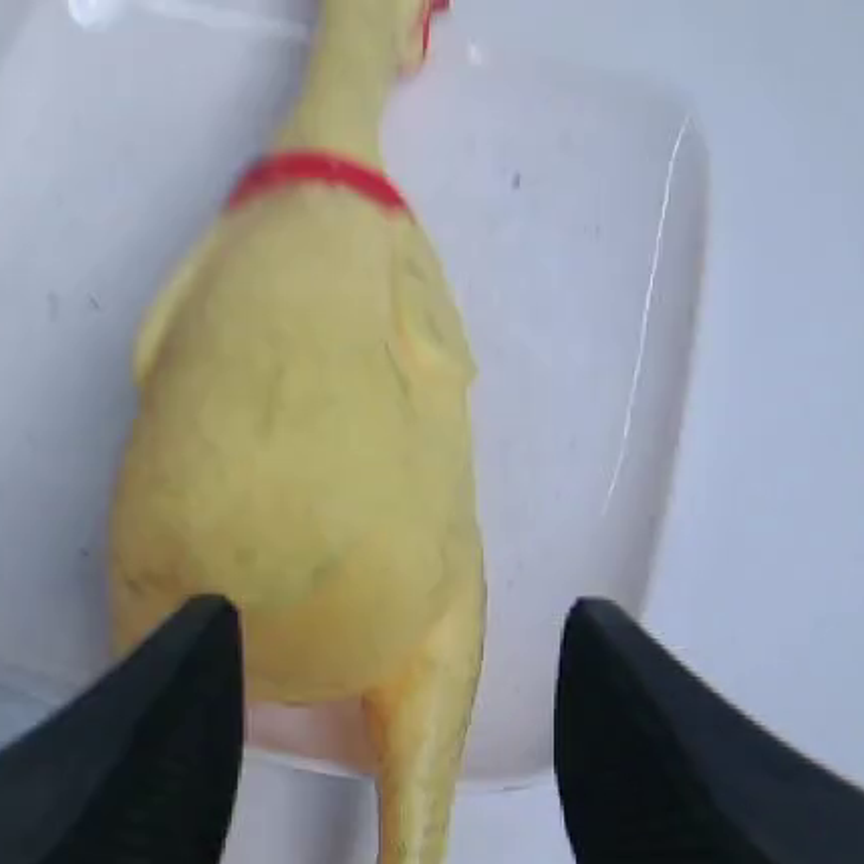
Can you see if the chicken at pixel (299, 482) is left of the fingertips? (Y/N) Y
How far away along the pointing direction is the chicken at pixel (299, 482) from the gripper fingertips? about 2.4 inches
